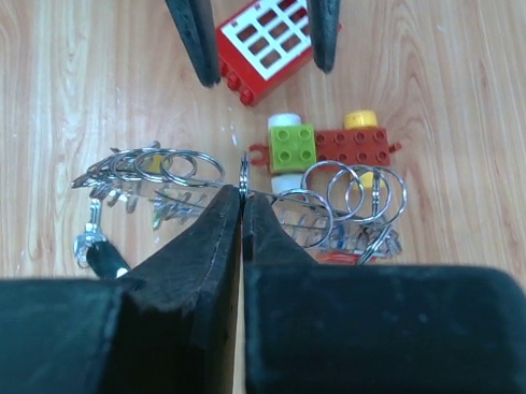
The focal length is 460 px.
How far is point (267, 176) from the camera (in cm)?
37.7
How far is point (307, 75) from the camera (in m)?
0.402
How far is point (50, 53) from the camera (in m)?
0.380
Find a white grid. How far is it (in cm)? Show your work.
Pixel: (245, 19)
Edge pixels: (254, 3), (298, 56)
Span in pixels = sqrt((298 - 254)^2 + (56 - 3)^2) = 69 px
Actual span: about 5.6 cm
Distance = focal length * actual span / span in pixels = 460 * 5.6 / 69 = 37.3 cm
